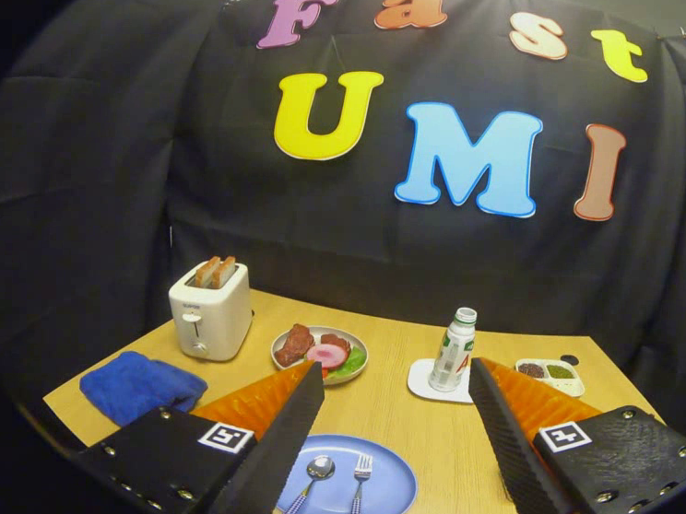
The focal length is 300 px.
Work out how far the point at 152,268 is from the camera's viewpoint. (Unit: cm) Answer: 95.4 cm
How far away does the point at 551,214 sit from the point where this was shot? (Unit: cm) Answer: 57.2 cm
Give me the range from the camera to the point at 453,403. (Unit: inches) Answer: 16.9 in
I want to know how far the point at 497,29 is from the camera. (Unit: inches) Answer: 19.0 in
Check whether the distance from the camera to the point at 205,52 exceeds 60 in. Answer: no
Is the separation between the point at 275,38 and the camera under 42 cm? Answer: no
